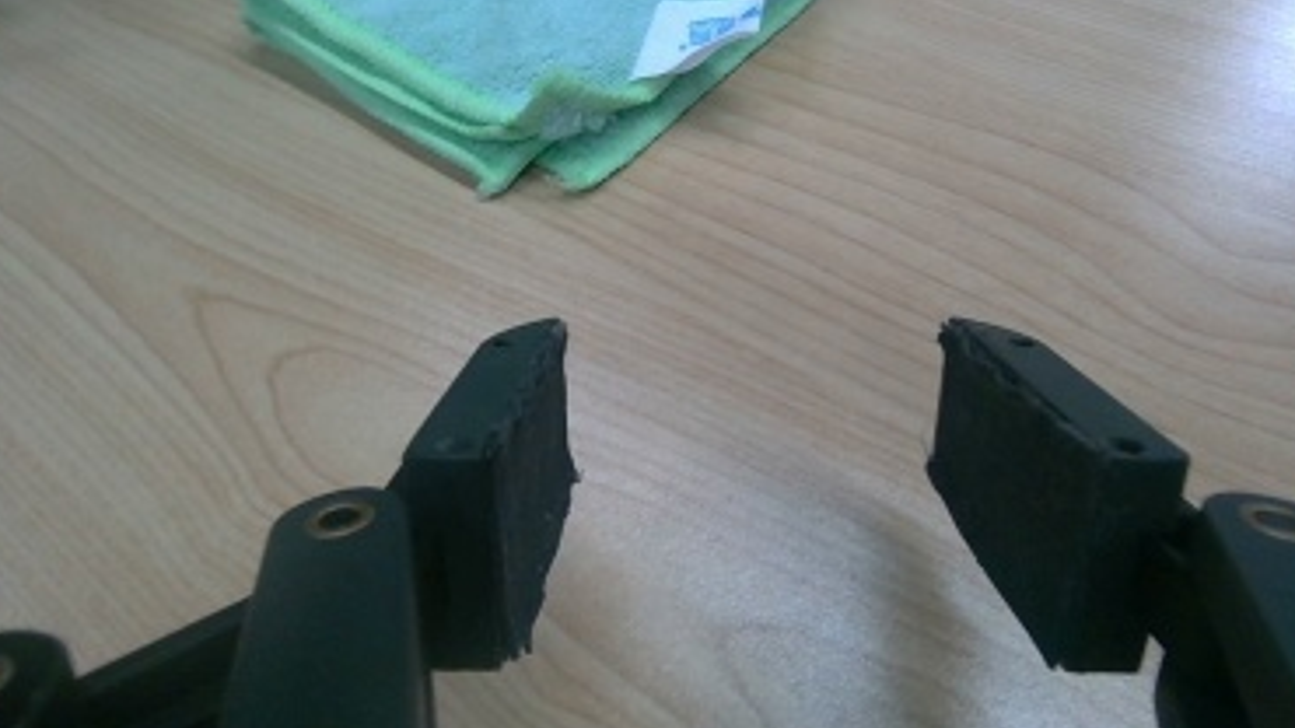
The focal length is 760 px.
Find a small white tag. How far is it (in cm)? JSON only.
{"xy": [698, 26], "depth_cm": 17.9}
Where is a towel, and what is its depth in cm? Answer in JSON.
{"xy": [470, 15], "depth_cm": 19.1}
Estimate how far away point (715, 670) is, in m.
0.108
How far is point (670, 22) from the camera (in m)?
0.181
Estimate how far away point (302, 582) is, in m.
0.057
